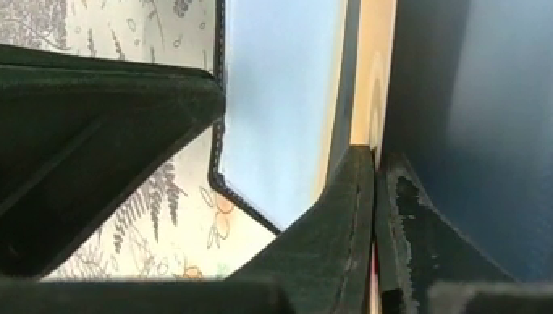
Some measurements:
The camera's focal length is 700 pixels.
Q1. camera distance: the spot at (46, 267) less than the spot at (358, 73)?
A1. no

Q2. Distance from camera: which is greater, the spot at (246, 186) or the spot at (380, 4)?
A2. the spot at (246, 186)

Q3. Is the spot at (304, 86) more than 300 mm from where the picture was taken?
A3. no

